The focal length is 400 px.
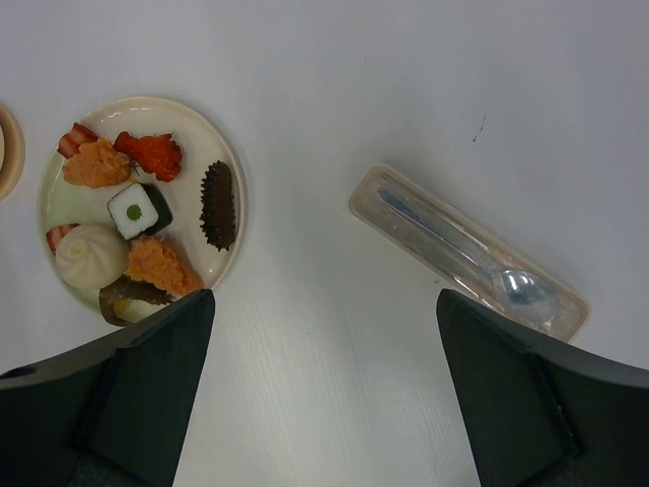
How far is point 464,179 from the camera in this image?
329 mm

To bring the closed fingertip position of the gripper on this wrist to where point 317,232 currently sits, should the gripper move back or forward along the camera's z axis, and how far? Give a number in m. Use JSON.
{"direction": "forward", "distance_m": 0.200}

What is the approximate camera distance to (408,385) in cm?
33.7

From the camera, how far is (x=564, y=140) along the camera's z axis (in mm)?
316

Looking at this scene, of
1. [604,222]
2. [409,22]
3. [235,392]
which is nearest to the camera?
[604,222]

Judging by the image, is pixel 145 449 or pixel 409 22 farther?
pixel 409 22

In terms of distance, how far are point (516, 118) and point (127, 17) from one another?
37.2 centimetres

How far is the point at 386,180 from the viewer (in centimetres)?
33.5

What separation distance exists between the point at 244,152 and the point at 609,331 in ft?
1.111

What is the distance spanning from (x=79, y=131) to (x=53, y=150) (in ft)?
0.136

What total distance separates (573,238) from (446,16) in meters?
0.212

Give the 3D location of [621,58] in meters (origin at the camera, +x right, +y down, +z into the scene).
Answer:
(0.231, -0.149, 0.310)

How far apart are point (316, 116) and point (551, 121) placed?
0.193 meters

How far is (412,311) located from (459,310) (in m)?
0.216

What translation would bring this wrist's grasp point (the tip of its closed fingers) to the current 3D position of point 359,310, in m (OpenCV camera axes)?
(0.028, 0.035, 0.194)

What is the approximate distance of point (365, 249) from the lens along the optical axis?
342 mm

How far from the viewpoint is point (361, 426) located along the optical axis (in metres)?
0.344

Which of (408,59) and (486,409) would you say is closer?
(486,409)

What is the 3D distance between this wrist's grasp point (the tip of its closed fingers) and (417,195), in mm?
208

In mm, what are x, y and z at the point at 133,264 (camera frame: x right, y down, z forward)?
(-166, 14, 335)

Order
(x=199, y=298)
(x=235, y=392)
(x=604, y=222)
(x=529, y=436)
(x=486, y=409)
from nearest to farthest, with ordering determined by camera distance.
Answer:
(x=529, y=436), (x=486, y=409), (x=199, y=298), (x=604, y=222), (x=235, y=392)

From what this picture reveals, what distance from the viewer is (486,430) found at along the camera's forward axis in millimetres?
104

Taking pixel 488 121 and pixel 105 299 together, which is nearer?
pixel 488 121

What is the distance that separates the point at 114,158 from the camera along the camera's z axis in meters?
0.343

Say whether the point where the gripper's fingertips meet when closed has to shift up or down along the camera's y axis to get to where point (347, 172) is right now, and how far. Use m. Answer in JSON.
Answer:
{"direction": "up", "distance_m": 0.084}

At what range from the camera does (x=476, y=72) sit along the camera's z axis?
328mm

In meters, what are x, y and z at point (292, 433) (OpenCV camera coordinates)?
(-0.032, 0.166, 0.354)
